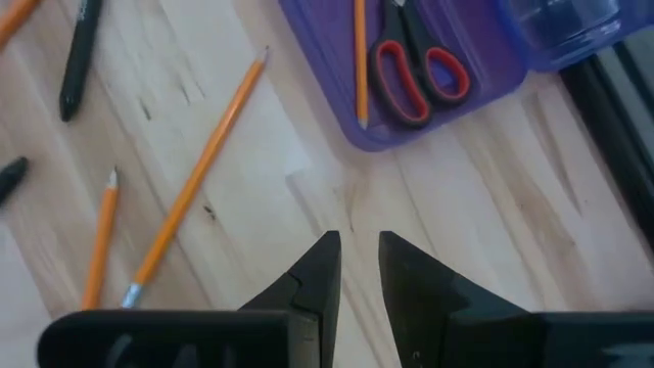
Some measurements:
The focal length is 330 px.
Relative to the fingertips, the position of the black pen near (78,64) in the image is higher.
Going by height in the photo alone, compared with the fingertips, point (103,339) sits lower.
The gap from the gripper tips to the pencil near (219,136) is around 142mm.
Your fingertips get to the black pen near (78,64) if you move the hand 164mm left, 55mm up and 118mm forward.
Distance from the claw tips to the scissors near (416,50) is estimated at 184mm.
